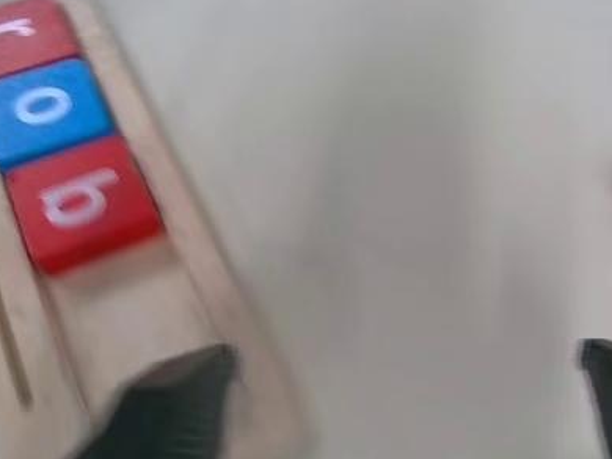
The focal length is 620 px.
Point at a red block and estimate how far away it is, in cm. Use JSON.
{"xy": [82, 202], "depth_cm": 17.2}
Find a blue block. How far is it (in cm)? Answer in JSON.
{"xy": [40, 112], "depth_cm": 18.8}
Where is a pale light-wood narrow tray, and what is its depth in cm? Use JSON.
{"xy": [57, 342], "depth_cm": 15.7}
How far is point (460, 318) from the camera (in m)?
0.17
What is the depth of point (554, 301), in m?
0.17
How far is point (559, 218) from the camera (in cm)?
18.4
